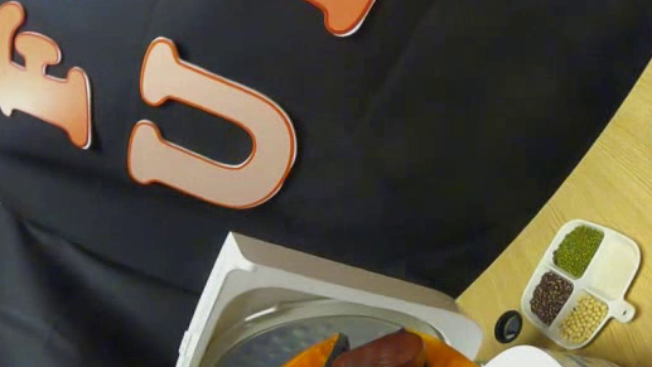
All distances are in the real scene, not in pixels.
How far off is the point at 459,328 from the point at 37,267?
35.99 inches

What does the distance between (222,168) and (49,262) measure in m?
0.538

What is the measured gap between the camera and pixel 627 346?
30.3 cm

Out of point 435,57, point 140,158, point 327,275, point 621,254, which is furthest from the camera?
point 140,158

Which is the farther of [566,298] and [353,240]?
[353,240]

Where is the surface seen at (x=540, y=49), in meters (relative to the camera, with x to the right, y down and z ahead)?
(0.318, -0.224, 0.508)

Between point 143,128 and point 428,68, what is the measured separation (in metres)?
0.507

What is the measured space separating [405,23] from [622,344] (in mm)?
542

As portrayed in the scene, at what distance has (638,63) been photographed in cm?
49.2

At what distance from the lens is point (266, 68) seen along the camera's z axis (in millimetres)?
583

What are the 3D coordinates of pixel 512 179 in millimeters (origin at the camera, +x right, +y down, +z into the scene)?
(327, -4, 656)

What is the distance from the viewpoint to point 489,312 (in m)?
0.582

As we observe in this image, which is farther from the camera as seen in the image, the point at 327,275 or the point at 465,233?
the point at 465,233

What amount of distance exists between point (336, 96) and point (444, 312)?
17.16 inches

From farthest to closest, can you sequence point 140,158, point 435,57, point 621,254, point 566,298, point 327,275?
point 140,158 > point 435,57 > point 566,298 > point 621,254 > point 327,275

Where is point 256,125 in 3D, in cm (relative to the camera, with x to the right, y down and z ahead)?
(-11.5, -10.6, 65.0)

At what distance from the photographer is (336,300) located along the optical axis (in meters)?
0.243

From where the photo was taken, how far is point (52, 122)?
685 mm

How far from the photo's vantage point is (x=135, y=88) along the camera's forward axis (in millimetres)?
626

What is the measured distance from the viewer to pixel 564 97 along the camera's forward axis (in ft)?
1.802

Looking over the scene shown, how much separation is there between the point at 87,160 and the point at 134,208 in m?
0.158

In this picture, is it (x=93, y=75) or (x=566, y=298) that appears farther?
(x=93, y=75)

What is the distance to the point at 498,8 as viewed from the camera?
0.480 meters
